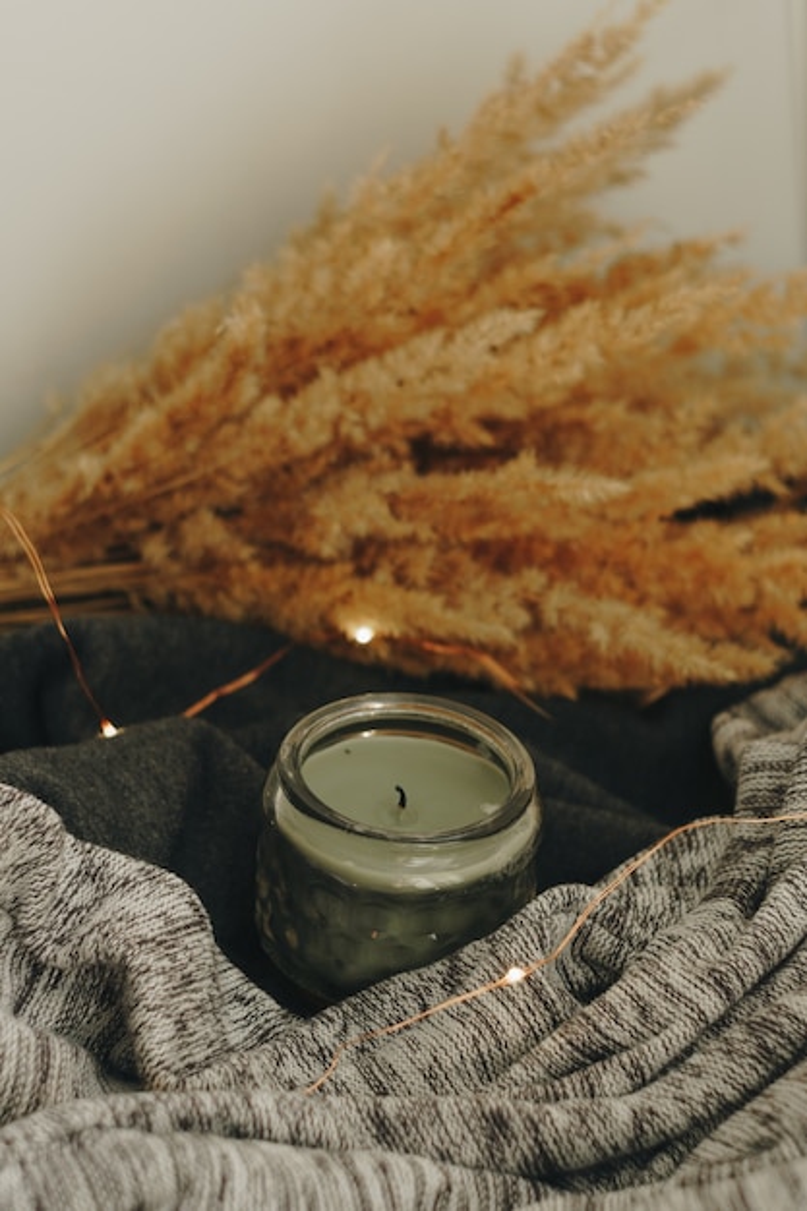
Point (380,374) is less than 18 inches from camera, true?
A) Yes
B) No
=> B)
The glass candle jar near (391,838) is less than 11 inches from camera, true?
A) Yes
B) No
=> B)
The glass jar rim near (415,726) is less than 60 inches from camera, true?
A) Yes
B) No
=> A)
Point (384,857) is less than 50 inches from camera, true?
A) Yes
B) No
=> A)
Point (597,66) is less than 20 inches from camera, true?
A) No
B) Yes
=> A)
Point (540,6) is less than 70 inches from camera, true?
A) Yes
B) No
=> A)
